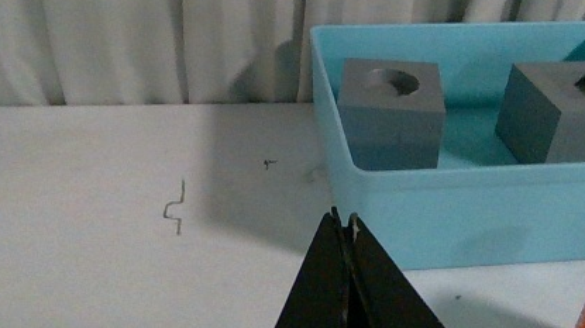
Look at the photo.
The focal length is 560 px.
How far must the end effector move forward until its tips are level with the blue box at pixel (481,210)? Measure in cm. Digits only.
22

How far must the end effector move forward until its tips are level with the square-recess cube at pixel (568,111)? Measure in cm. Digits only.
32

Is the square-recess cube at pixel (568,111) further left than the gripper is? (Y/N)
N.

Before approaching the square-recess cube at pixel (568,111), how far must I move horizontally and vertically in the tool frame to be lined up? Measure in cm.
23 to the right and 17 down

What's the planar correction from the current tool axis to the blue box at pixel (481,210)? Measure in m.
0.13 to the right and 0.19 down

